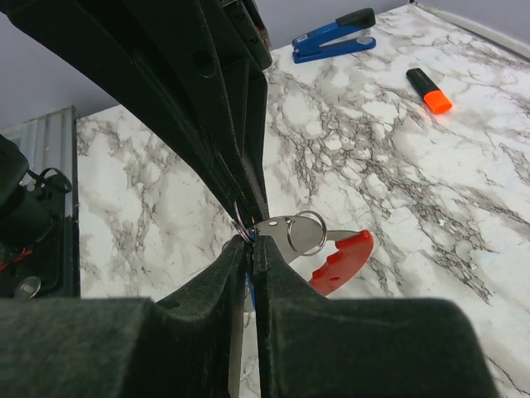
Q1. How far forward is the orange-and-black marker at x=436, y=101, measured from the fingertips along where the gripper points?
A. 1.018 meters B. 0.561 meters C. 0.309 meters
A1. C. 0.309 meters

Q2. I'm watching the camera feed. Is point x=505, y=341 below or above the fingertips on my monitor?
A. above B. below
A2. B. below

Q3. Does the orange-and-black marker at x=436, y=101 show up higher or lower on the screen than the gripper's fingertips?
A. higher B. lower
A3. A. higher

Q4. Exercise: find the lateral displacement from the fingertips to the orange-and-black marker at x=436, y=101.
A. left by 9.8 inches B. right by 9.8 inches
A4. B. right by 9.8 inches

